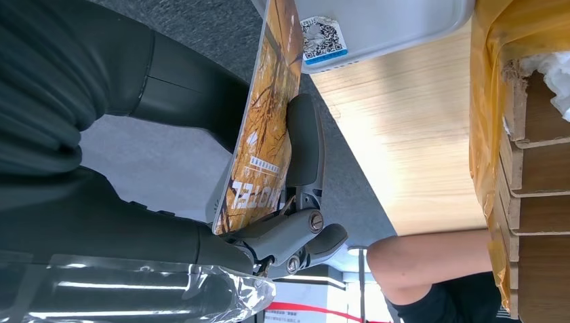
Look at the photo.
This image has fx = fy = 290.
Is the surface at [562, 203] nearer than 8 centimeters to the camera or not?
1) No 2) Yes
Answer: 1
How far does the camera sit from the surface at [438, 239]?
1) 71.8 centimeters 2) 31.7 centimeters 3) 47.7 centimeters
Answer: 3
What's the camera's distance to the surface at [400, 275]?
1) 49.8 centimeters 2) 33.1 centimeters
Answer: 1
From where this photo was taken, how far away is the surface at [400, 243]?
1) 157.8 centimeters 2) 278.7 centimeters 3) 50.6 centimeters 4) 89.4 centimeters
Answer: 3
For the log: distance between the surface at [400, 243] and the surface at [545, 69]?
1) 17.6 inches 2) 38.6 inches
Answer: 1
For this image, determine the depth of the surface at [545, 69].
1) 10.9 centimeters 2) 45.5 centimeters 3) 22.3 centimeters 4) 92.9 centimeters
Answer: 1
